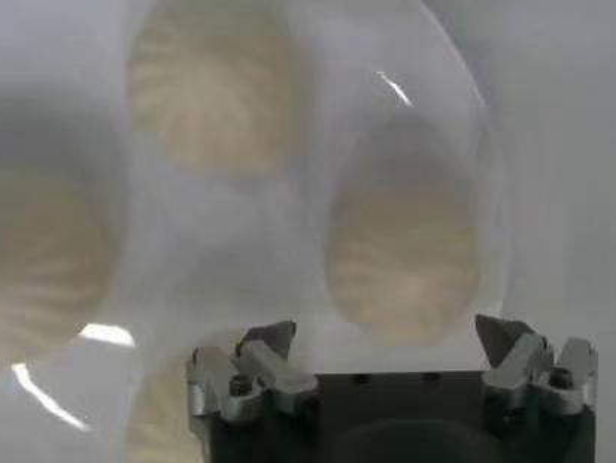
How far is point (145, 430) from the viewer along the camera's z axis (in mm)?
251

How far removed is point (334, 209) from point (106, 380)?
14.1 centimetres

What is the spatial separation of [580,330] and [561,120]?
0.446ft

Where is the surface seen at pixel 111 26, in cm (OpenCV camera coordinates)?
(-9.1, -9.6, 24.1)

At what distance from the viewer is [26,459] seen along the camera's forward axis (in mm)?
250

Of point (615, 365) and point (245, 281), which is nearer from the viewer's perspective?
point (245, 281)

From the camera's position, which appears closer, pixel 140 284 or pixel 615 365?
pixel 140 284

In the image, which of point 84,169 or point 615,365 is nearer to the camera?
point 84,169

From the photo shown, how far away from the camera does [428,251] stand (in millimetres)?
273

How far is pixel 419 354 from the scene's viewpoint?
0.277 meters

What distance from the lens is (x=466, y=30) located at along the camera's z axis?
0.906ft

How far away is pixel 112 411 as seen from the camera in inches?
10.07

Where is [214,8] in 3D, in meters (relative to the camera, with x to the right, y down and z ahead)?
(-0.045, -0.110, 0.247)

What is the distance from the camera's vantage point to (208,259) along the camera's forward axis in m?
0.259

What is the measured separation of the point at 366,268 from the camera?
271 mm

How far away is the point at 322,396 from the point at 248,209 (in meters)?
0.125

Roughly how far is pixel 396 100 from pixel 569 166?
124 millimetres

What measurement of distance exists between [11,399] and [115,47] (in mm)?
171

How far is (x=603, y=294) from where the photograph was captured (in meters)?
0.300

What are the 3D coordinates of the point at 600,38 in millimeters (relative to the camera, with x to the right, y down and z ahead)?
(187, -124, 289)

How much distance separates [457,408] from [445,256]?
0.446 feet
